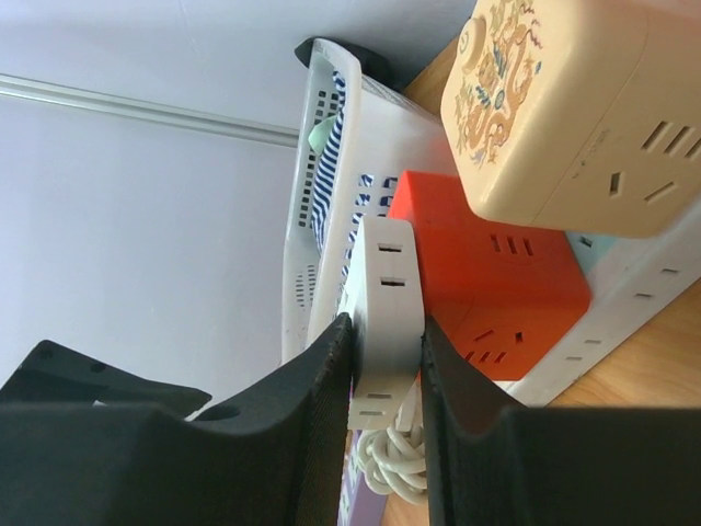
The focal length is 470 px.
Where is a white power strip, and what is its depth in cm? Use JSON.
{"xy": [645, 271], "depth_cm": 14.2}
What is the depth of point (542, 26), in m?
0.093
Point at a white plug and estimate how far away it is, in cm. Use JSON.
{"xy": [381, 298], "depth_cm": 13.0}
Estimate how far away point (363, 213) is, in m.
0.234
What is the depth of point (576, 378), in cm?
19.9
